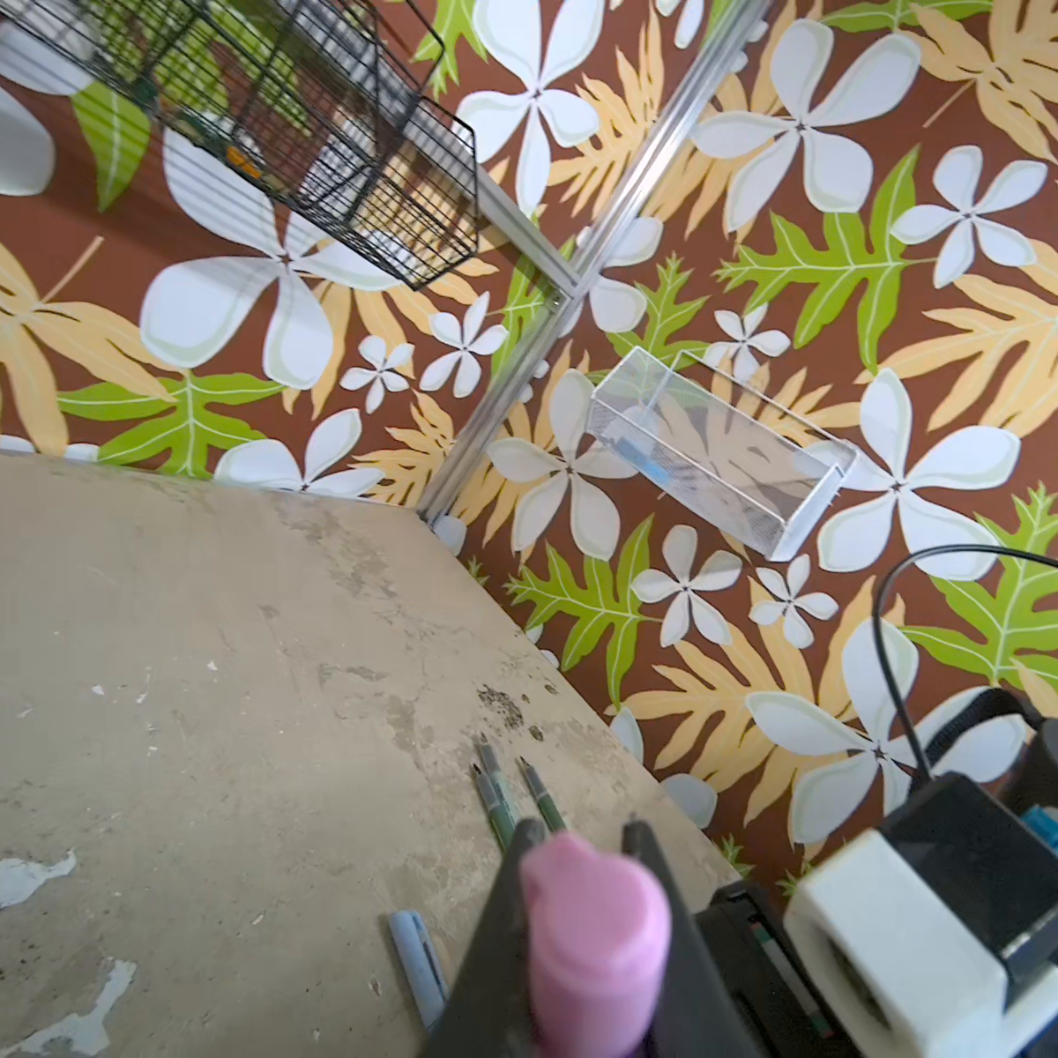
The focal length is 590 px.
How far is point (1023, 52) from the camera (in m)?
0.65
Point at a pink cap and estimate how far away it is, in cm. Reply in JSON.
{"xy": [599, 912], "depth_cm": 6.4}
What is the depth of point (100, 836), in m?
0.29
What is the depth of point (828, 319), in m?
0.71
